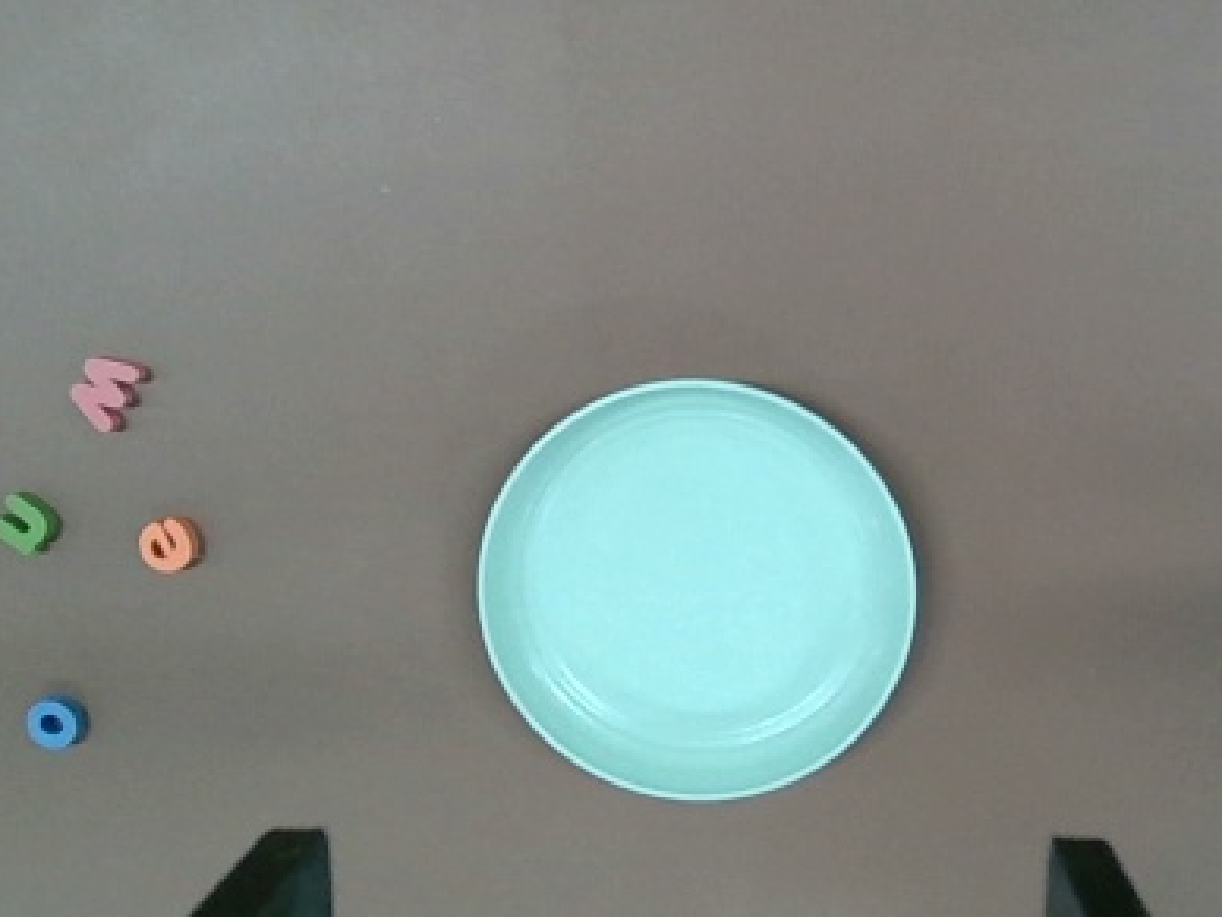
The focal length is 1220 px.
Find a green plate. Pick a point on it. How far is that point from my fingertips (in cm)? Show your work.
Where the fingertips would meet: pixel (699, 864), depth ≈ 16.4 cm
Green plate: pixel (700, 587), depth ≈ 56.8 cm
Forward = object depth − fingertip depth = 56.8 − 16.4 = 40.4 cm
Right of the fingertips ≈ -2.6 cm
Down from the fingertips ≈ 1.8 cm
Straight-line distance = √(forward² + right² + down²) = √(40.4² + (-2.6)² + 1.8²) = 40.5 cm
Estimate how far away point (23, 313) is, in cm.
56.3
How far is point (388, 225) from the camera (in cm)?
54.9
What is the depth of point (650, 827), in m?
0.599
